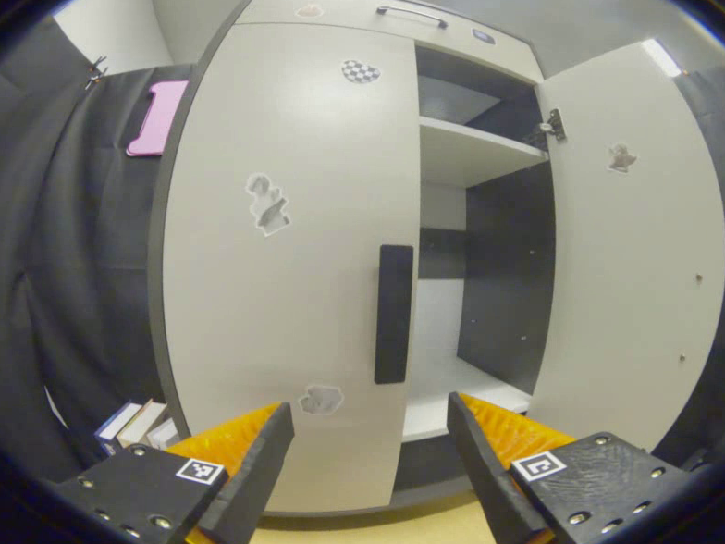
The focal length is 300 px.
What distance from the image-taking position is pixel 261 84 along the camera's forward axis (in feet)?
0.840

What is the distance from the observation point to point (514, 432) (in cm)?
9.8

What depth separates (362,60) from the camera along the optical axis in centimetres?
27.9

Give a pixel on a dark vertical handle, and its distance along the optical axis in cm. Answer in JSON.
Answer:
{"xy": [393, 315], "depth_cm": 26.4}

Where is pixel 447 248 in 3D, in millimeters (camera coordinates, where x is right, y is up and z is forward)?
(193, 60, 650)

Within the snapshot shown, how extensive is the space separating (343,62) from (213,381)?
44.3 centimetres

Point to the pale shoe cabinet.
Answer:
(367, 11)

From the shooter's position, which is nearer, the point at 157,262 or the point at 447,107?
the point at 157,262

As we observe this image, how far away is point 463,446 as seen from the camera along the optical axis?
0.111 m

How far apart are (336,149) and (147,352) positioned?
814mm

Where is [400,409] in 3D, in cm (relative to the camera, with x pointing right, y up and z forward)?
(4.4, -18.4, 31.1)

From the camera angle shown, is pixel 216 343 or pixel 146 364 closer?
pixel 216 343

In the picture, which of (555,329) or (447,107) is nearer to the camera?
(555,329)

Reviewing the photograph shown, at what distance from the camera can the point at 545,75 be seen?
347mm

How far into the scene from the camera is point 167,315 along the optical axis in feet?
0.833

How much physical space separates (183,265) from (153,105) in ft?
3.060

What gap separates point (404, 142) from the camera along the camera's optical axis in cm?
29.4

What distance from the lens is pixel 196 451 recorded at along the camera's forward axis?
8.7 cm

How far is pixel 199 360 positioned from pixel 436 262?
528 millimetres
